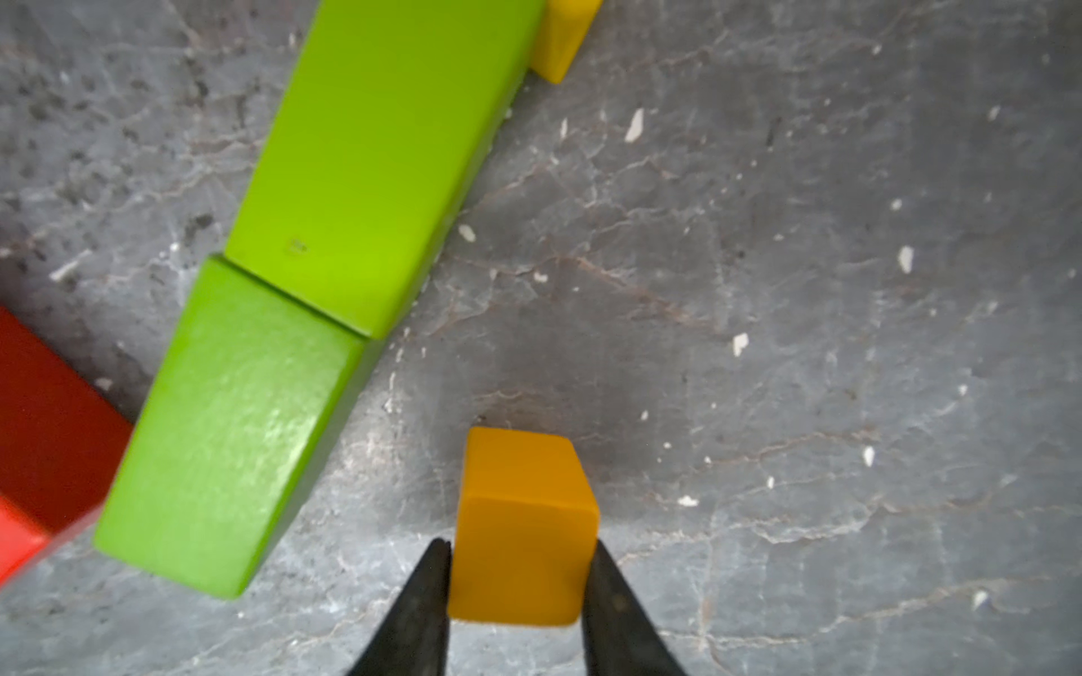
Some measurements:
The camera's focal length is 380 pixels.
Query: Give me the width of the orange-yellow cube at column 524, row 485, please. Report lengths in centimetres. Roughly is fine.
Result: 3 cm
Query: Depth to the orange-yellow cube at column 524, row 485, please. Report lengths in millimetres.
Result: 82 mm
